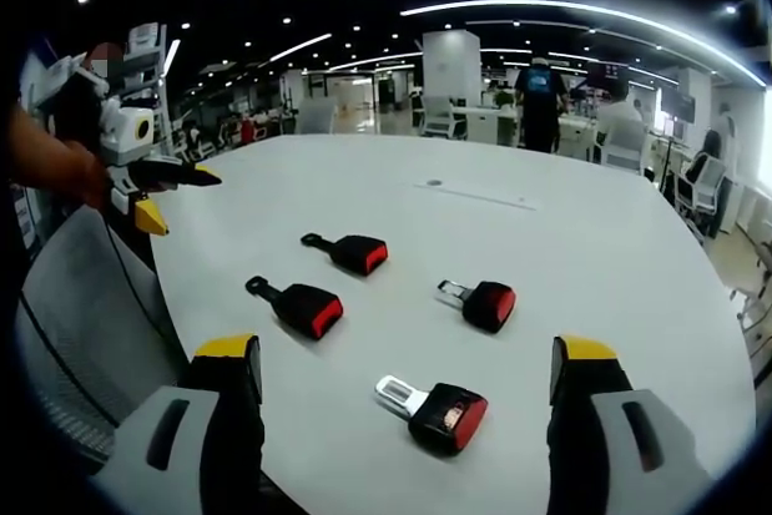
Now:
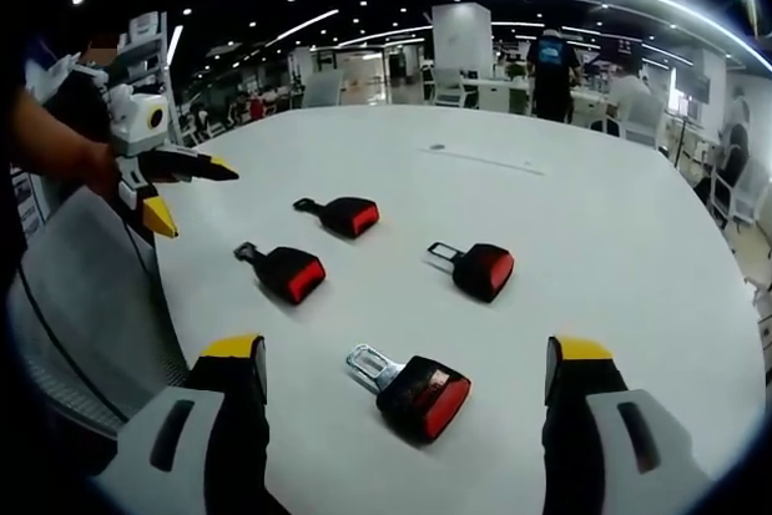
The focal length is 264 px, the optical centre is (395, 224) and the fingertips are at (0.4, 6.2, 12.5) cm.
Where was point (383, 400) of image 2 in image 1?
[414, 424]
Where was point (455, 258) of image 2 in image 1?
[463, 295]
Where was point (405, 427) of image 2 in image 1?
[434, 444]
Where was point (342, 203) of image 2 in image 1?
[351, 241]
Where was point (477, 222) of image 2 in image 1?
[476, 259]
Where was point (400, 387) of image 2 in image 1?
[429, 411]
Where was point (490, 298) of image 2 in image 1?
[496, 330]
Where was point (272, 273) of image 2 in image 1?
[290, 310]
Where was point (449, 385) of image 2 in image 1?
[471, 406]
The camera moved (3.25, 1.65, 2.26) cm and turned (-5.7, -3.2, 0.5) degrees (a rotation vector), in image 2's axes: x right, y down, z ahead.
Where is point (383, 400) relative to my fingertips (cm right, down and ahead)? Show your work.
Same point in image 1: (414, 424)
Lens distortion: too large to triangulate
Estimated depth ~ 13.9 cm
Right of the camera ~ -0.7 cm
Down from the camera ~ 11.1 cm
Offset = (right, down, depth) - fingertips = (-0.7, 11.1, 13.9) - (0.4, 6.2, 12.5) = (-1.1, 4.9, 1.4) cm
Between the fingers? no
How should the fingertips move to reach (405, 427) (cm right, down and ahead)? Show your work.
Same point in image 1: (434, 444)
Lens distortion: too large to triangulate
Estimated depth ~ 13.2 cm
Right of the camera ~ 0.7 cm
Down from the camera ~ 13.0 cm
Offset = (right, down, depth) - fingertips = (0.7, 13.0, 13.2) - (0.4, 6.2, 12.5) = (0.3, 6.8, 0.7) cm
Between the fingers? no
